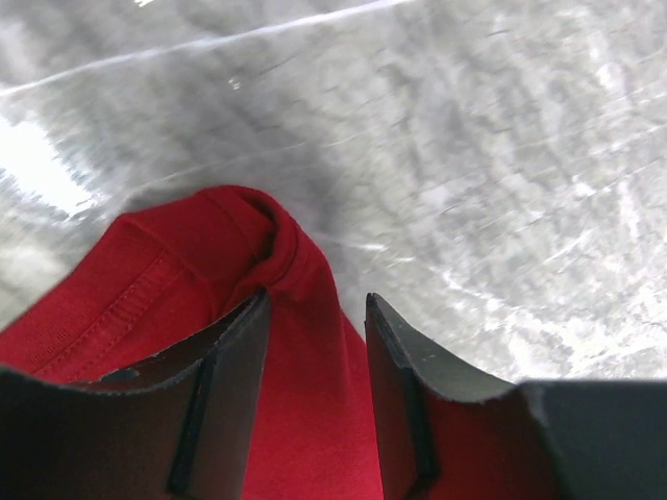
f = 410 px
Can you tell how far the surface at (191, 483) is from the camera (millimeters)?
Estimated at 75 millimeters.

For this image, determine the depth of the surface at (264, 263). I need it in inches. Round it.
6 inches, roughly.

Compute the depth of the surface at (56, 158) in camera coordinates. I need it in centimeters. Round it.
Estimated at 12 centimeters.

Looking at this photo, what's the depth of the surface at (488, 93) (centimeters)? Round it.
It's roughly 15 centimeters from the lens.

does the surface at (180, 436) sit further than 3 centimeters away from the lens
Yes

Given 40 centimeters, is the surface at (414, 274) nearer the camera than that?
Yes

